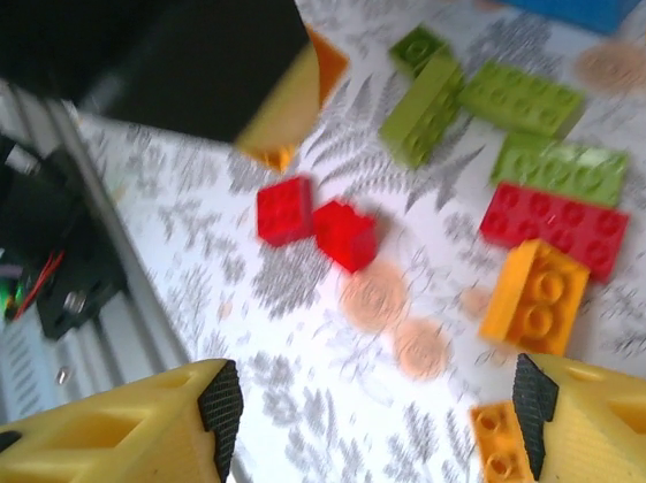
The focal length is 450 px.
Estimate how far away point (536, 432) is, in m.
0.084
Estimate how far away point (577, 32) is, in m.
0.285
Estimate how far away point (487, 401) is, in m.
0.210
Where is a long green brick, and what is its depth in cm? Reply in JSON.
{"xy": [426, 112], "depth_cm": 26.2}
